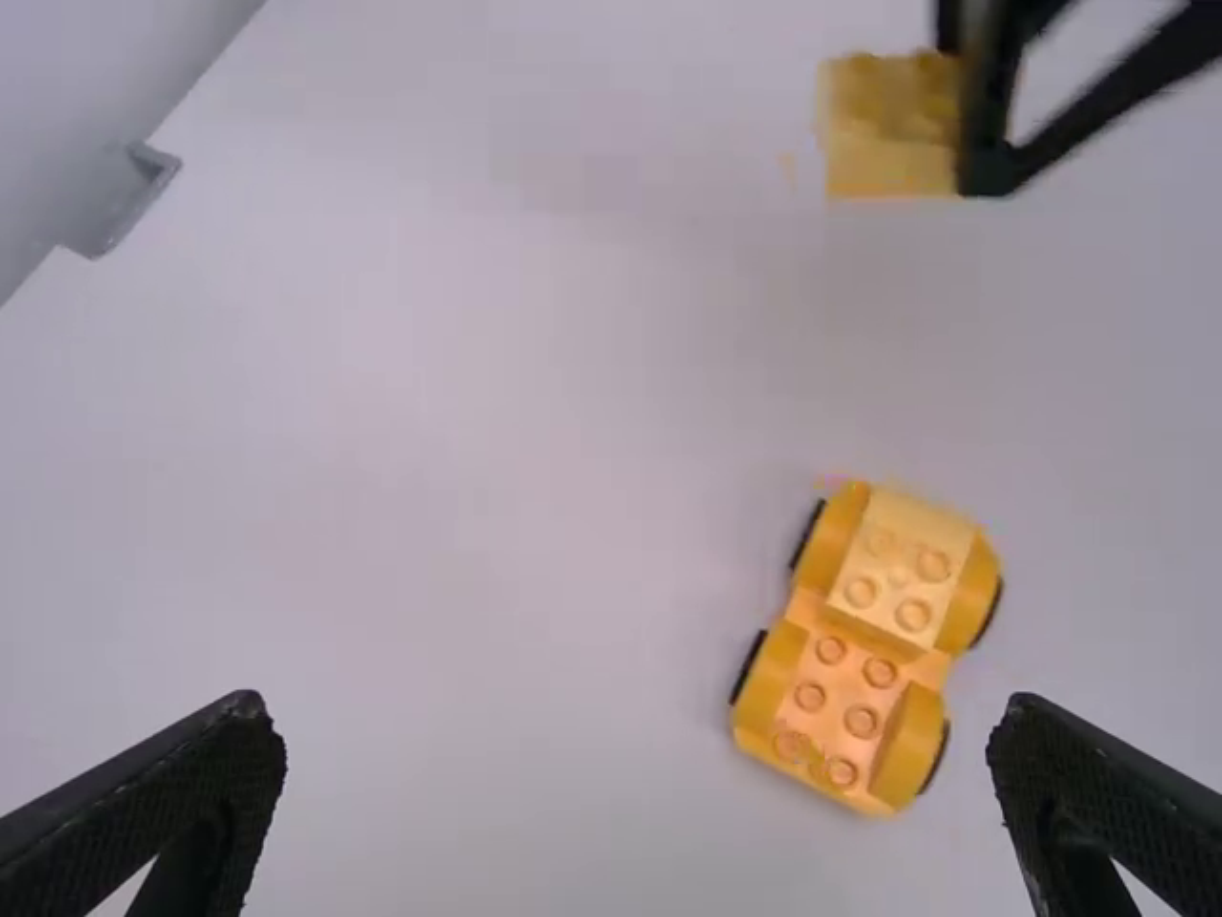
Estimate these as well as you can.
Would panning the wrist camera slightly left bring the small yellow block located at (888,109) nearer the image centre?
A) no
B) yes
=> A)
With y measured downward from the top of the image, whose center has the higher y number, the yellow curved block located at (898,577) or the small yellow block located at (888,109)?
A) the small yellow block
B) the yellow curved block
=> B)
